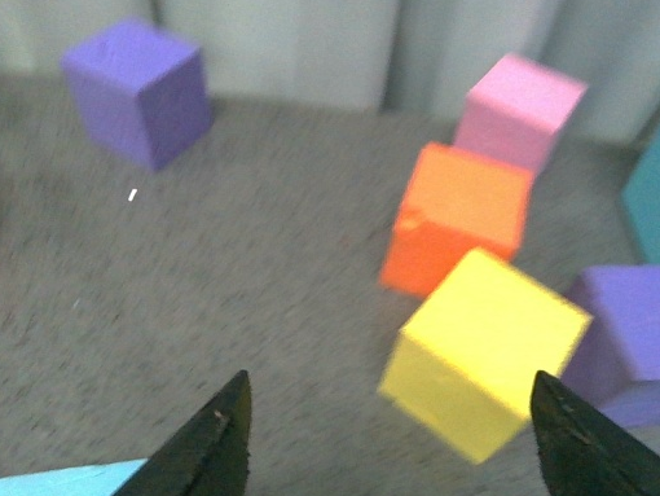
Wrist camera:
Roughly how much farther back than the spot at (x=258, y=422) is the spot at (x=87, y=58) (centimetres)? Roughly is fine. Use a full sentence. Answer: Depth-wise, the spot at (x=87, y=58) exceeds the spot at (x=258, y=422) by 8 centimeters.
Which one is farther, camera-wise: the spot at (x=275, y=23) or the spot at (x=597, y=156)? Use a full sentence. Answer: Comparing the spot at (x=597, y=156) and the spot at (x=275, y=23), the more distant object is the spot at (x=597, y=156).
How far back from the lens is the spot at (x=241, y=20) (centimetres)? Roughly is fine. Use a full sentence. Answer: The spot at (x=241, y=20) appears at a camera distance of 37 centimeters.
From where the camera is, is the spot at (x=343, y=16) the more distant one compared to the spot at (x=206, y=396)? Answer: Yes.
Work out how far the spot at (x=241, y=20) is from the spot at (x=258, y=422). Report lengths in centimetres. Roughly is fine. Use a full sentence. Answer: distance from the spot at (x=241, y=20) to the spot at (x=258, y=422) is roughly 27 centimeters
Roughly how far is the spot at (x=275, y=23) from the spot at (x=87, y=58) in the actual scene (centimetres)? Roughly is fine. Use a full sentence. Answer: The estimated distance from the spot at (x=87, y=58) to the spot at (x=275, y=23) is 13 centimeters.
